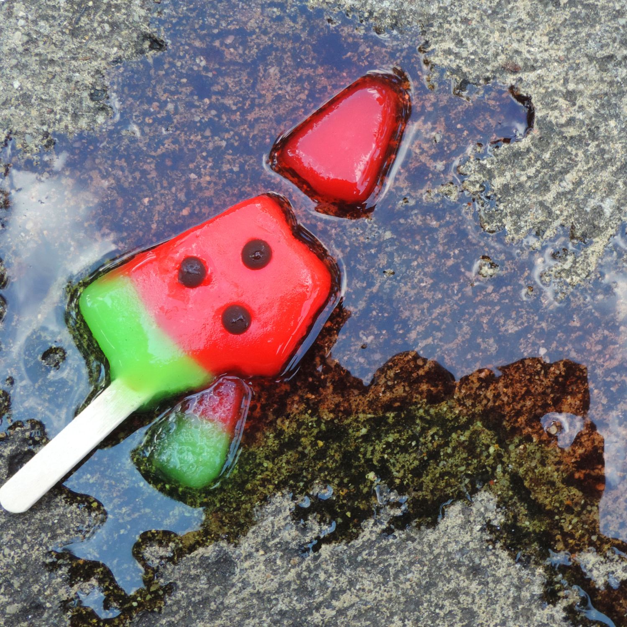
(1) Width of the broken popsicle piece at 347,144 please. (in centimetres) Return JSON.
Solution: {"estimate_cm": 2.8}
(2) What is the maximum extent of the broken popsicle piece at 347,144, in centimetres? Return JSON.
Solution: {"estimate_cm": 4.5}
